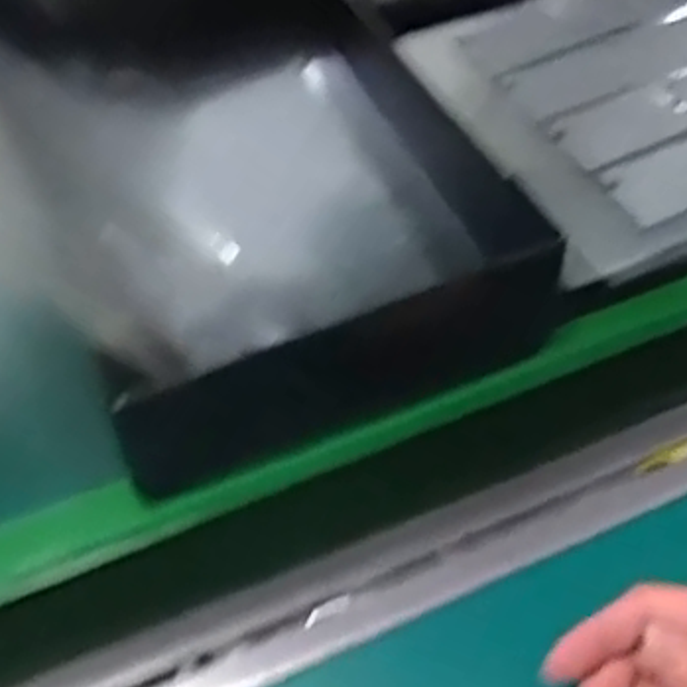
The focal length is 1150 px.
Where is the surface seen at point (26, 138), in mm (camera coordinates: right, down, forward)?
(-120, -78, 447)

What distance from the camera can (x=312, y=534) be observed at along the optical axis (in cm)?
49.6

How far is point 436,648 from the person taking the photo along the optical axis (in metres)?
0.495

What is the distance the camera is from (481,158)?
0.462 m

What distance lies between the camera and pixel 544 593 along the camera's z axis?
1.605ft

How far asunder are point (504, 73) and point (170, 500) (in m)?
0.242

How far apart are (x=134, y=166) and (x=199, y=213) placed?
3.4 centimetres

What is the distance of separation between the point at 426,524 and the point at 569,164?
0.553 feet

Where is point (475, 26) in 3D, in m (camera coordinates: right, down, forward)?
(0.060, -0.145, 0.522)

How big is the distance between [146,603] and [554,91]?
0.893 ft

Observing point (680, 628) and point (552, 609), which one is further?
point (552, 609)

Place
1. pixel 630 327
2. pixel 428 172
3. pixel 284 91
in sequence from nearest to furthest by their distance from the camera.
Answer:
pixel 630 327, pixel 428 172, pixel 284 91

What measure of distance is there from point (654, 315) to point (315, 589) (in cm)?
17.9

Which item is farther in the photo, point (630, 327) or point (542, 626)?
point (542, 626)

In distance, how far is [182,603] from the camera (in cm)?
48.1

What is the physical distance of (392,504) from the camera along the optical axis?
19.90 inches

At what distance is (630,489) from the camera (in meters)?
0.509

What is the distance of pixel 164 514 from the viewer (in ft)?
1.268

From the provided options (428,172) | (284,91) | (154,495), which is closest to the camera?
(154,495)

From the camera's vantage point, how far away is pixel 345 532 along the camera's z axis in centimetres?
50.1

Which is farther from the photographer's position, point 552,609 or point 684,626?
point 552,609

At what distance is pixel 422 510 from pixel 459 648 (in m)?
0.061

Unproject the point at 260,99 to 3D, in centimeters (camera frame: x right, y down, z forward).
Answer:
(-3.7, -11.0, 52.0)
